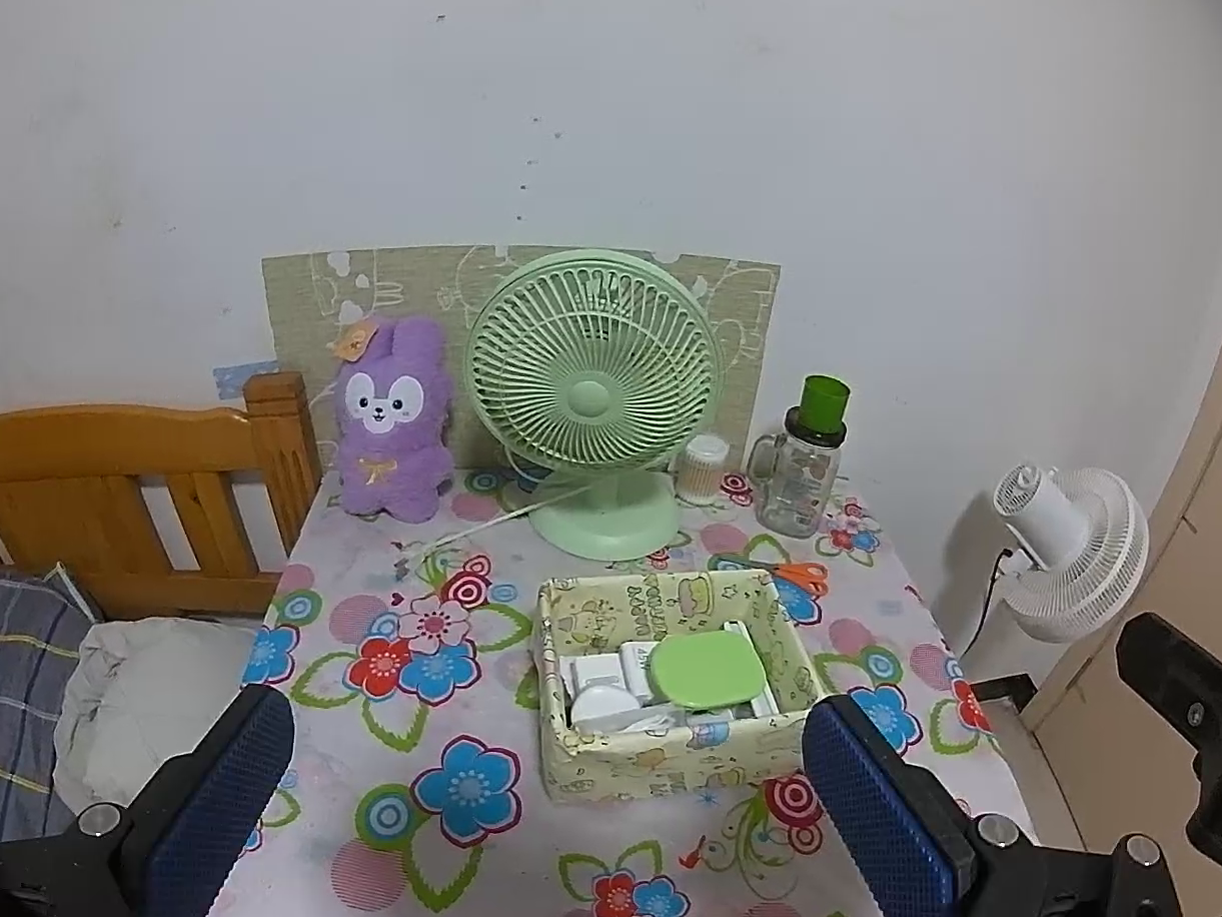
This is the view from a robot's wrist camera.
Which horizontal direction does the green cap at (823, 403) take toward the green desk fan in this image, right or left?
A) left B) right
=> A) left
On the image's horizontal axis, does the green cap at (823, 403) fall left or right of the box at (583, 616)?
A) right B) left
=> A) right
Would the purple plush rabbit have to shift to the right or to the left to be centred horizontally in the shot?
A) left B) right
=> B) right
